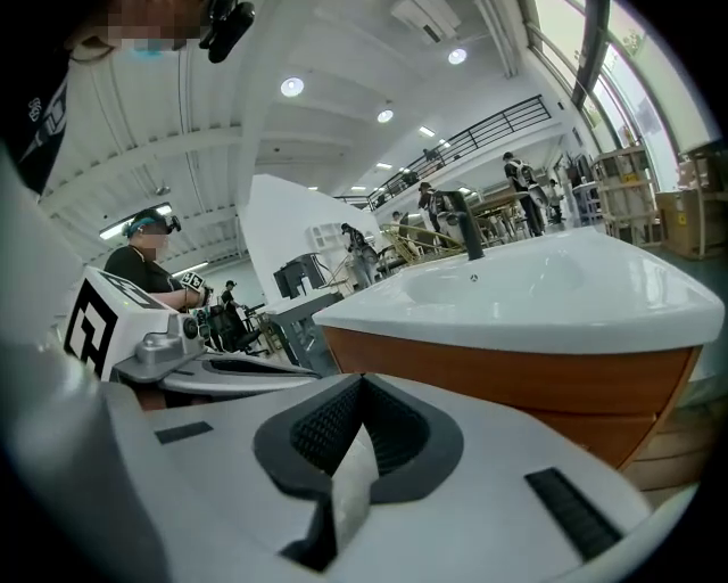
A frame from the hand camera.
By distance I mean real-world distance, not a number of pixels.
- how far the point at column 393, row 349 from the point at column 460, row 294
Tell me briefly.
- Estimated: 0.8 feet.
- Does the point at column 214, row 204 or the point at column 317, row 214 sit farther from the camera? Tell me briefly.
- It would be the point at column 317, row 214.
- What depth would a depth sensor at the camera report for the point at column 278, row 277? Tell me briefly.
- Its depth is about 9.8 feet.
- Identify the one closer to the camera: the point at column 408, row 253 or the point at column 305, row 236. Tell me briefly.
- Closer: the point at column 408, row 253
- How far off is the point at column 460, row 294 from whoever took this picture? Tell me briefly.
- I'd estimate 1.2 feet.
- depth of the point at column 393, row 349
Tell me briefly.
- It's roughly 0.8 feet from the lens.
